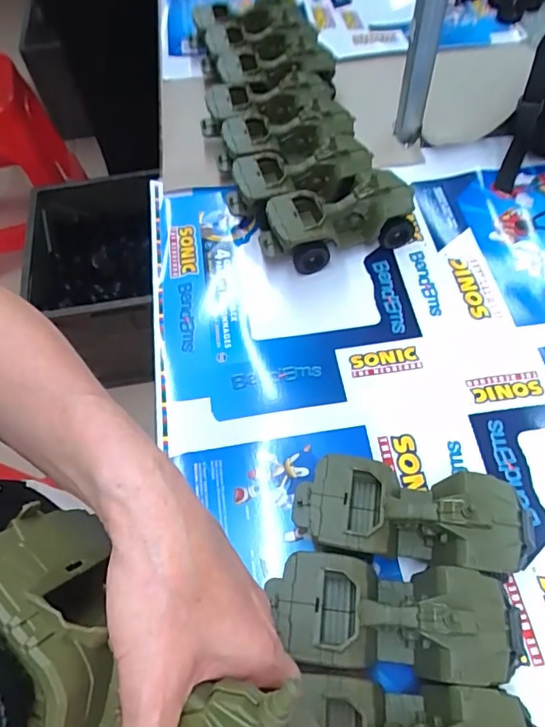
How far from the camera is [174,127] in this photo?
806mm

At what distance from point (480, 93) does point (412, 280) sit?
1.463 feet

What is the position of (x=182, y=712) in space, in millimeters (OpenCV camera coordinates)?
(-34, 131, 197)

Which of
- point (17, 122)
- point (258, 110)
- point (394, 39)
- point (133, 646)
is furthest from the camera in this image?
point (17, 122)

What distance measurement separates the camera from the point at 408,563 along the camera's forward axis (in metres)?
0.461

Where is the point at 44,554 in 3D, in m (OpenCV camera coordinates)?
(-0.094, 0.079, 0.215)

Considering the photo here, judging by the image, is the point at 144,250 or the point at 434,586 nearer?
the point at 434,586

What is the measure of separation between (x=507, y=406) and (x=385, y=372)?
0.425 ft

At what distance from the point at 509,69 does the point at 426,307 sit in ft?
1.861

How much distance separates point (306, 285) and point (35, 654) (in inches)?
20.81

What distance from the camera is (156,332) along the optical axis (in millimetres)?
615

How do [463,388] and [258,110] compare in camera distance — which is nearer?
[463,388]

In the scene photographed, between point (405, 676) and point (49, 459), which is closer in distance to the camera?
point (49, 459)

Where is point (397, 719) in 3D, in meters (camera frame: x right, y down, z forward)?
(0.094, 0.269, 0.395)

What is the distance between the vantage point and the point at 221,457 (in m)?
0.535

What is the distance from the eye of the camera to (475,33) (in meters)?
0.905

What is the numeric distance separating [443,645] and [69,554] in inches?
11.52

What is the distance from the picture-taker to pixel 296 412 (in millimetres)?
557

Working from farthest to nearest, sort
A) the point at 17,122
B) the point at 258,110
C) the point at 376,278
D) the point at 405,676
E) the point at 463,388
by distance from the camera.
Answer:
the point at 17,122
the point at 258,110
the point at 376,278
the point at 463,388
the point at 405,676

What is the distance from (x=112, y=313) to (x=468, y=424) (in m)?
0.826

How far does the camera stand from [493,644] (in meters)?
0.383

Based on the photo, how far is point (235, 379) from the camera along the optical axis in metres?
0.580

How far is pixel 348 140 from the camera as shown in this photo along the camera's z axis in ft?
2.244
